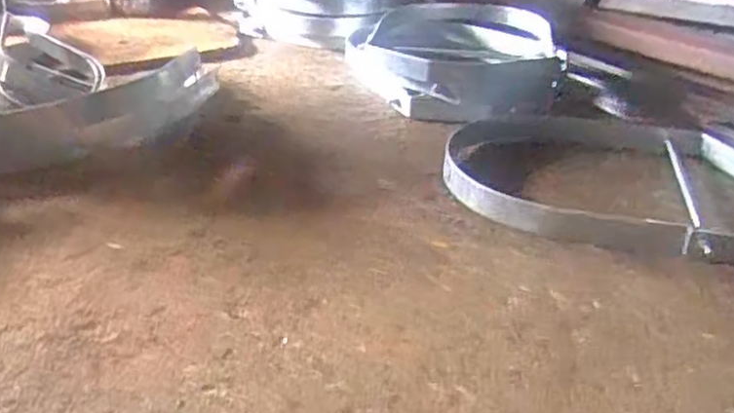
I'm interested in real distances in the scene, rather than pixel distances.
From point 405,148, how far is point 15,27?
1143 millimetres

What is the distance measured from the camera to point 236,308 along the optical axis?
33.98 inches

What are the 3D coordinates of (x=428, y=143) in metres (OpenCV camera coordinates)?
(0.118, -0.123, 1.345)

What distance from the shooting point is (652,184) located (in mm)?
1198

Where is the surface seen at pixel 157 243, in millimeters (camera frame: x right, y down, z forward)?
(-309, 54, 987)

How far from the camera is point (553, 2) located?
83.85 inches

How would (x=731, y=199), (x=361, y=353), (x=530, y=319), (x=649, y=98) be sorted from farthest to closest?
(x=649, y=98)
(x=731, y=199)
(x=530, y=319)
(x=361, y=353)

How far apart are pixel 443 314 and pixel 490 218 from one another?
256mm

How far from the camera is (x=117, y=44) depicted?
6.365 feet

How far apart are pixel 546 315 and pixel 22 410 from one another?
62.5 centimetres

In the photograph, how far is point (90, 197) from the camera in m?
1.117

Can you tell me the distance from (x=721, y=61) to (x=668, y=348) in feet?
3.471

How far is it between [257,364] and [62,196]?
1.732ft

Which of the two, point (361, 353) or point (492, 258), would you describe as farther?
point (492, 258)

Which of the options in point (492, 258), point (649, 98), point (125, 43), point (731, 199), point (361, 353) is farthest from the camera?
point (125, 43)

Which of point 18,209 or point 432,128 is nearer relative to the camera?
point 18,209

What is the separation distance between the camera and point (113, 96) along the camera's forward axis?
1160 millimetres

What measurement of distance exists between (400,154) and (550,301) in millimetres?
485

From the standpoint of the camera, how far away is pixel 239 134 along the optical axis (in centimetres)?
145.4

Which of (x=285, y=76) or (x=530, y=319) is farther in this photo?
(x=285, y=76)

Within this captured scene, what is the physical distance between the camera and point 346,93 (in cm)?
160.4

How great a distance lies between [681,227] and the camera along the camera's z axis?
102.8 centimetres

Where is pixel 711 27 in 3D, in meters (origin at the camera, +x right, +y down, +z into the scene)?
(0.827, -0.433, 1.724)
